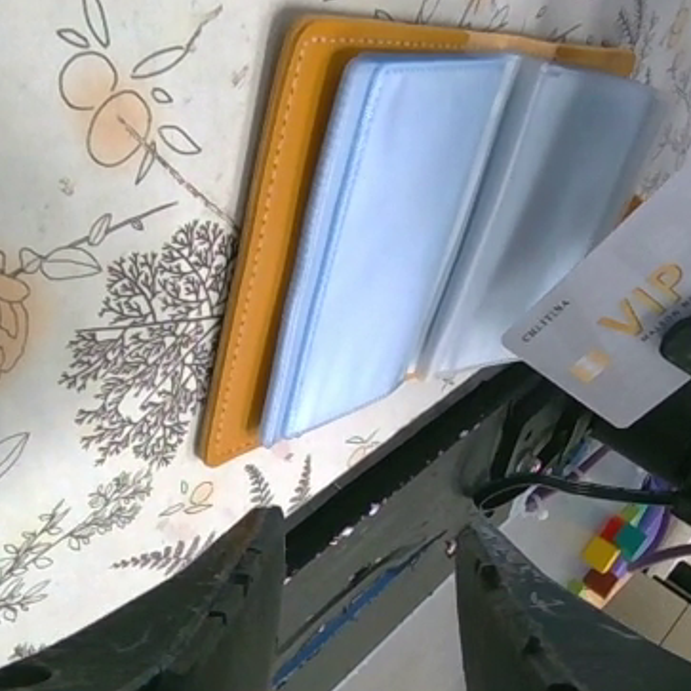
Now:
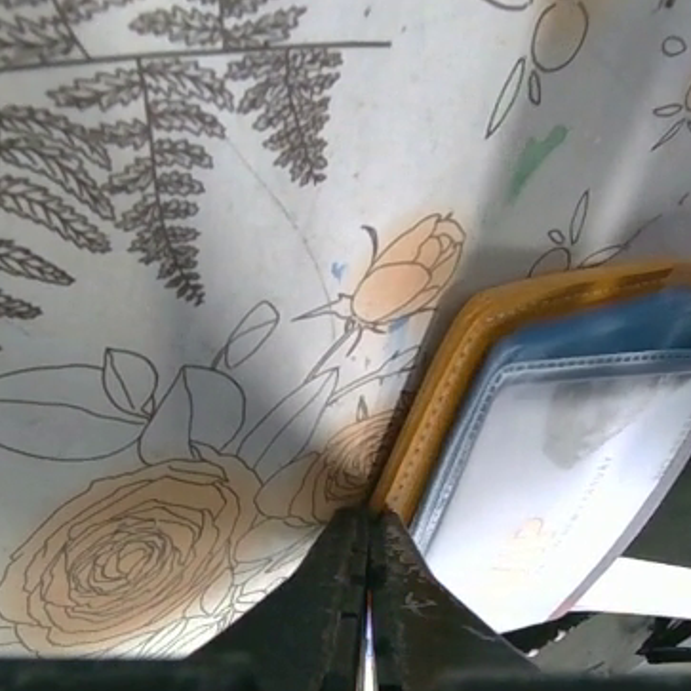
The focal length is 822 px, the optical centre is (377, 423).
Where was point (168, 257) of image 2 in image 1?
out of view
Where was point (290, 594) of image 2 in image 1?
on the gripper
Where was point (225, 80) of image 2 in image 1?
out of view
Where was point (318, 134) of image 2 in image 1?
out of view
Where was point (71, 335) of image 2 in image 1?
out of view
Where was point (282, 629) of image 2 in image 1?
on the gripper
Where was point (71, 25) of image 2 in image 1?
out of view
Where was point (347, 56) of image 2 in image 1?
out of view
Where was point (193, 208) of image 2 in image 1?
out of view
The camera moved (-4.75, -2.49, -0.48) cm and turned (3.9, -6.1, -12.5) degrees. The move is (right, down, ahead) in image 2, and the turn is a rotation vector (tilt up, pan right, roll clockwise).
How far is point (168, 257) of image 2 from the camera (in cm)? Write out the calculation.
Match in image 1: out of view, so can't triangulate
Depth ≈ 8.8 cm
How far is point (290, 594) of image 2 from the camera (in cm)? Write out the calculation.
Match in image 1: it moves with the camera, so can't triangulate
Depth ≈ 10.0 cm
